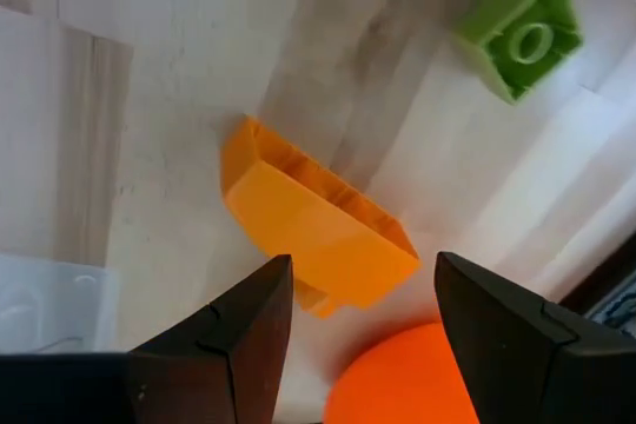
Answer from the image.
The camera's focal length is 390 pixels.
(1) Sideways distance, fingertips to the orange brick at <313, 240>?
Solution: 1.9 cm left
(2) Is the gripper pointing at the small green brick at <521, 42> tightly enough, meaning within 4 cm? (Y/N)
Solution: N
(3) How far must the jaws travel forward to reach the level of the orange brick at <313, 240>?
Solution: 3.8 cm
